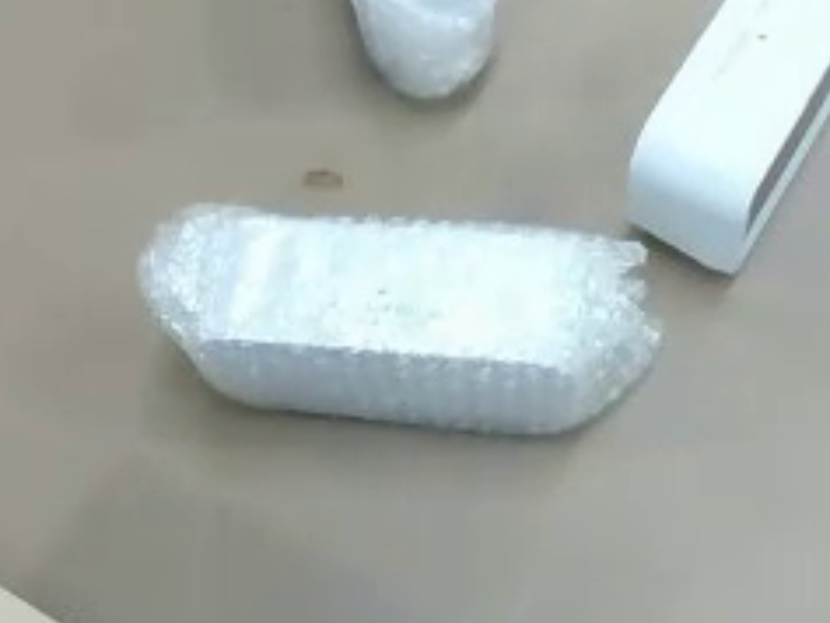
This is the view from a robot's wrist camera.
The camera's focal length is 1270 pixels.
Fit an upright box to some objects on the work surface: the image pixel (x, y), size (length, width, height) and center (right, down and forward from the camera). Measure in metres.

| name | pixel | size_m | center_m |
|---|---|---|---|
| bubble wrapped package | [436, 323] | [0.176, 0.056, 0.081] | [-0.002, 0.010, 0.461] |

